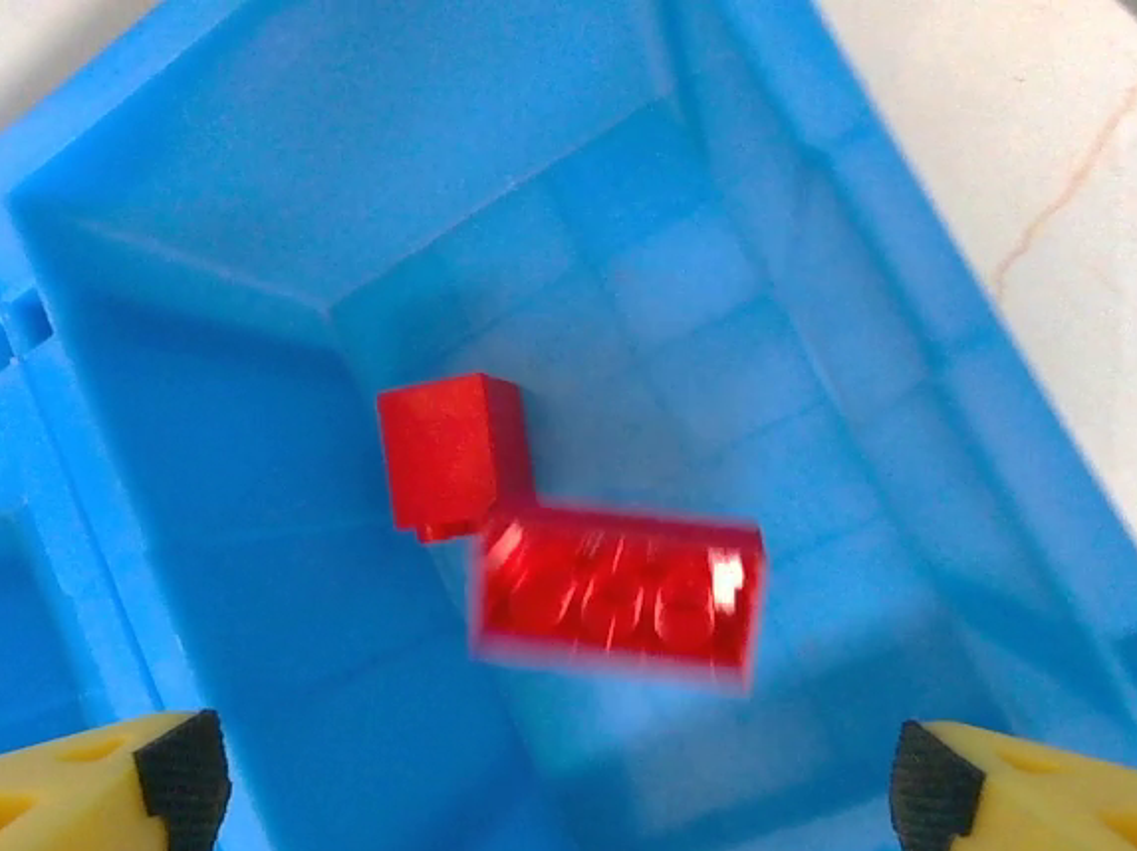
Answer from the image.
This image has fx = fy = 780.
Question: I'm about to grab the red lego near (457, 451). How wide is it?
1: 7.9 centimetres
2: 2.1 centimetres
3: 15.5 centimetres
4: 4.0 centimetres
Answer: 4

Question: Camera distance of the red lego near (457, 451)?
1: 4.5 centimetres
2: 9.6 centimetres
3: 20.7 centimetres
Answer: 3

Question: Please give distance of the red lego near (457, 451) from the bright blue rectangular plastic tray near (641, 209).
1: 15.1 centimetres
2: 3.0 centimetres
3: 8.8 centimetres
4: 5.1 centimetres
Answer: 3

